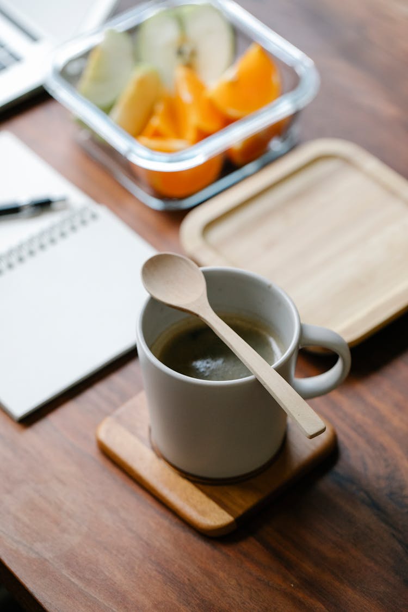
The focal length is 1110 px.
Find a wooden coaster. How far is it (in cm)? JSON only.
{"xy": [201, 496], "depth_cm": 61.3}
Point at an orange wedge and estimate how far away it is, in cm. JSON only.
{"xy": [179, 177], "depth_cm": 75.9}
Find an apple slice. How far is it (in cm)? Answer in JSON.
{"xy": [107, 69], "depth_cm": 80.4}
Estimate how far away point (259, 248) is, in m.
0.738
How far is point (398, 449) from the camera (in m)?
0.643
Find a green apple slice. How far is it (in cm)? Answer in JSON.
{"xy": [187, 41], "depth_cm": 83.0}
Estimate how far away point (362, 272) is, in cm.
71.5
